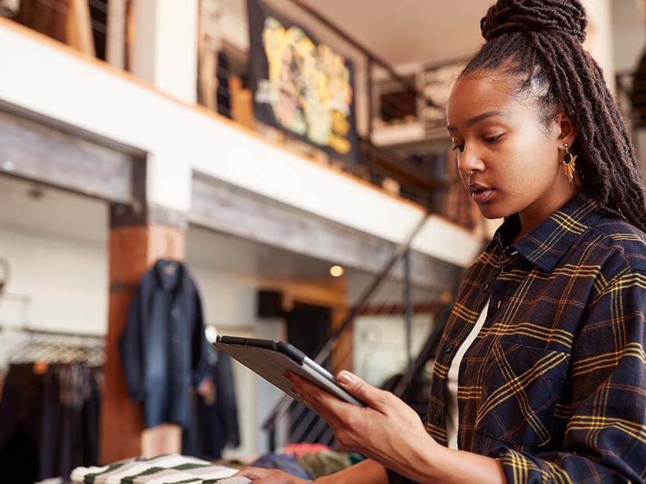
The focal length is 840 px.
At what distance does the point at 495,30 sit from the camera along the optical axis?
1.10 m

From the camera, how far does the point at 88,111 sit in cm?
370

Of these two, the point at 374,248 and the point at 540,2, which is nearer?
the point at 540,2

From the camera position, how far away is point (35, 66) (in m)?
3.42

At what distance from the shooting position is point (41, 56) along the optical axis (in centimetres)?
346

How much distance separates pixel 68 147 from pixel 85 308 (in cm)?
341

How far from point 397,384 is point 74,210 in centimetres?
246

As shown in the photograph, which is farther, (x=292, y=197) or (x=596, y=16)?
(x=596, y=16)

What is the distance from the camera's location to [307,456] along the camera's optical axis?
258 centimetres

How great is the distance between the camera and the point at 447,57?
32.7 feet

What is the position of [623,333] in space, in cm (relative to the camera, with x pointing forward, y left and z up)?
(87, -31, -9)

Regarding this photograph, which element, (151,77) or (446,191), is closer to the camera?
(151,77)

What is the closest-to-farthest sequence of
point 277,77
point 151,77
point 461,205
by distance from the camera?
point 151,77 < point 277,77 < point 461,205

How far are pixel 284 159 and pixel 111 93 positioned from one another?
1534mm

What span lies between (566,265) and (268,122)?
4.04 m

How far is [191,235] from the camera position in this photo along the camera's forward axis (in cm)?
653

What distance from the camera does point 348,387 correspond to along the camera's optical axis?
87cm

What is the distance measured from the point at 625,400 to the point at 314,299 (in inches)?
350

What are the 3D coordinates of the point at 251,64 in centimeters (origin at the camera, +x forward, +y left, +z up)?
(482, 41, 102)

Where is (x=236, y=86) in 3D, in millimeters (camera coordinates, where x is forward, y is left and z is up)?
(6589, 681, 1224)

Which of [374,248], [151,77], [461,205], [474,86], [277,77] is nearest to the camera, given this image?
[474,86]

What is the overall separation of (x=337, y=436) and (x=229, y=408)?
7.12 meters

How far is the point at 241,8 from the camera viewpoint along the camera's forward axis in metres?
8.69
